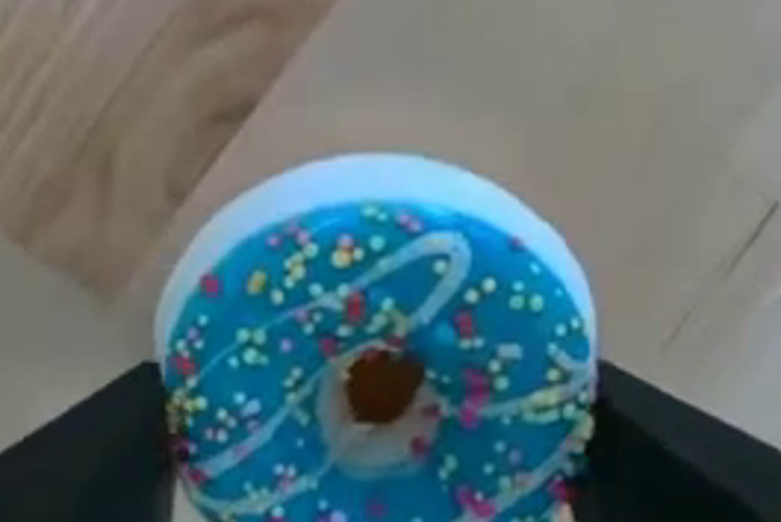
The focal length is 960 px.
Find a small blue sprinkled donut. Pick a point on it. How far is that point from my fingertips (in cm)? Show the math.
Where the fingertips would meet: pixel (379, 409), depth ≈ 11.0 cm
Small blue sprinkled donut: pixel (378, 261), depth ≈ 8.9 cm
Ahead = object depth - fingertip depth = 8.9 - 11.0 = -2.1 cm
Right of the fingertips ≈ -0.2 cm
Down from the fingertips ≈ -1.7 cm
Distance = sqrt(ahead^2 + right^2 + down^2) = sqrt((-2.1)^2 + (-0.2)^2 + (-1.7)^2) = 2.7 cm
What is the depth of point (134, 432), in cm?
8.6
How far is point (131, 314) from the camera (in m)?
0.114
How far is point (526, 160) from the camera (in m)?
0.107
